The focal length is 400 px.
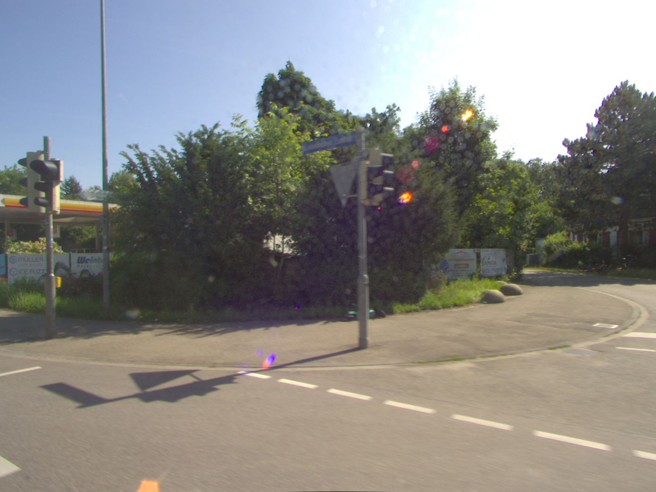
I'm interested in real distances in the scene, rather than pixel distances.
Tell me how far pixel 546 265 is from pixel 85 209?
128 ft

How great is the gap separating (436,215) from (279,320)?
545 centimetres

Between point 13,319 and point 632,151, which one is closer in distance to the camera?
point 13,319

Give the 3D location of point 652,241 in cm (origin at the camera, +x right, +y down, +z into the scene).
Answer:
(2233, -28, 2727)

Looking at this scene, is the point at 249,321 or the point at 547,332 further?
the point at 249,321

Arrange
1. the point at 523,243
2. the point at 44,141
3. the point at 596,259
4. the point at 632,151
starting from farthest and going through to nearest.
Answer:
the point at 596,259 → the point at 632,151 → the point at 523,243 → the point at 44,141

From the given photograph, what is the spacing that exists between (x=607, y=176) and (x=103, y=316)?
26.5 meters

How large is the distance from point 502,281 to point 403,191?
6629 mm

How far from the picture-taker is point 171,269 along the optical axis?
1096cm

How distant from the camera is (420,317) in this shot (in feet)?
31.6

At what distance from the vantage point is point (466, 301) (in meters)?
11.6

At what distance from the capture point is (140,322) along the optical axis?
9379mm

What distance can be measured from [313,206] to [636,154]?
69.0ft

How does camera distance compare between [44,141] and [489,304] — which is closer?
[44,141]

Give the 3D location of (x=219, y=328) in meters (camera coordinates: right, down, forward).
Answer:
(-2.31, 1.69, 8.62)

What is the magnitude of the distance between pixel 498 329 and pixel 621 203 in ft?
66.0

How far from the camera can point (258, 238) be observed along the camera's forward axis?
38.2 feet

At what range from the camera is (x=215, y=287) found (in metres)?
10.7

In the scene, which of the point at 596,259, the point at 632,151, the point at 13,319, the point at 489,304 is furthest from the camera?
the point at 596,259

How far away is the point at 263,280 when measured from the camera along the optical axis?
11174 mm

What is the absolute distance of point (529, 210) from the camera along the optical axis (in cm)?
1927

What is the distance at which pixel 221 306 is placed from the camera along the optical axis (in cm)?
1135

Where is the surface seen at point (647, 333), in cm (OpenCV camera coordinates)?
(598, 158, 740)
